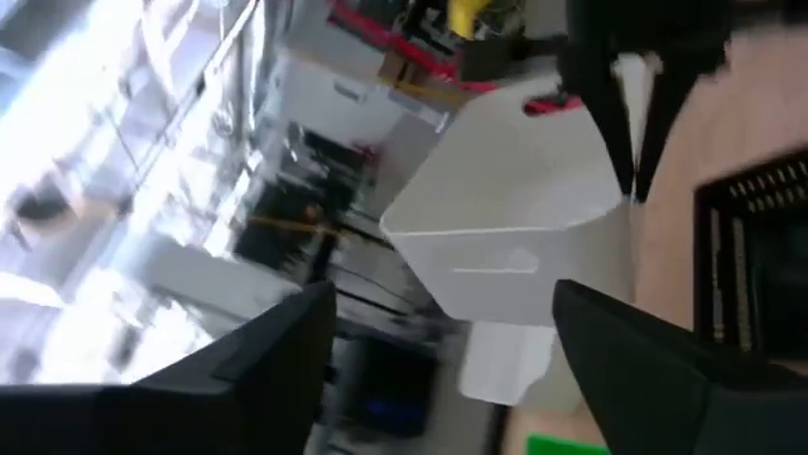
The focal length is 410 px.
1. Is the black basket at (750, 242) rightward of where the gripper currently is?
Yes.
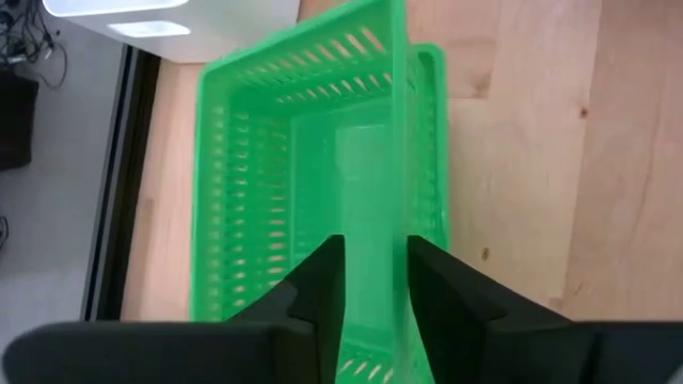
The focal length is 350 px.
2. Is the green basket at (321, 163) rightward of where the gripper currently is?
No.
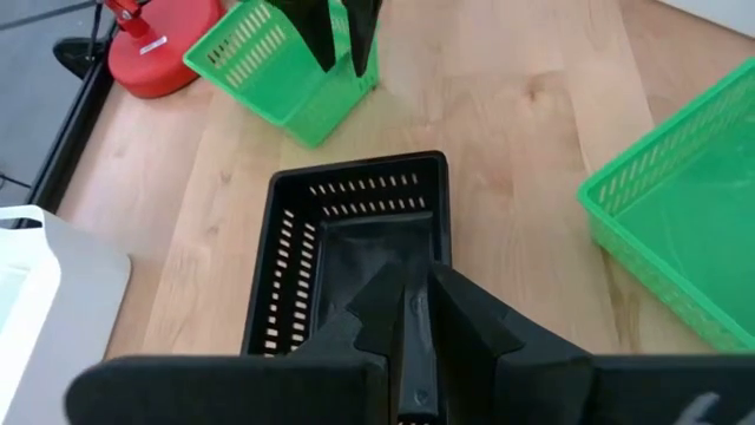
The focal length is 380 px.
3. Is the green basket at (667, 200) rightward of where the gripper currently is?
Yes.
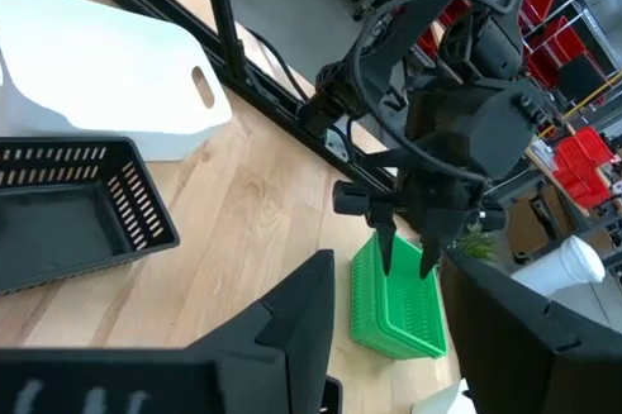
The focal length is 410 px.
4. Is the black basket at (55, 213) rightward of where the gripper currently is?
No.
